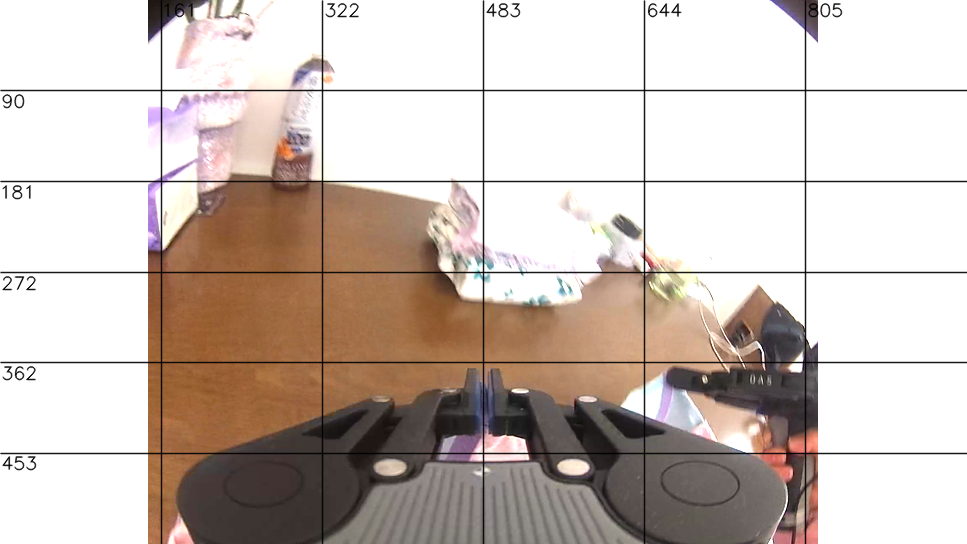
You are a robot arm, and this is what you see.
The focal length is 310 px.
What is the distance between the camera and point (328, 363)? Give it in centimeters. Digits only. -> 20.6
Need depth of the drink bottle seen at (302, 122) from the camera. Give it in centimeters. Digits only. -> 30.0
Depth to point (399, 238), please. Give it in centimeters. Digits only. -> 37.3
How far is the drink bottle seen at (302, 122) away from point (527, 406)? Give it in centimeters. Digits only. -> 41.5
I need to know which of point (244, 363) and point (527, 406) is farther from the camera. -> point (244, 363)
